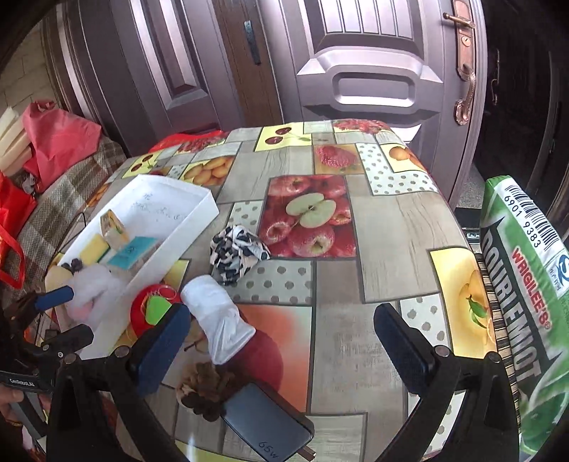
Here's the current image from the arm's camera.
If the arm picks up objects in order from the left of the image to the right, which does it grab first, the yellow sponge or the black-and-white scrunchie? The yellow sponge
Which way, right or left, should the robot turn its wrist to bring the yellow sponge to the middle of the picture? Left
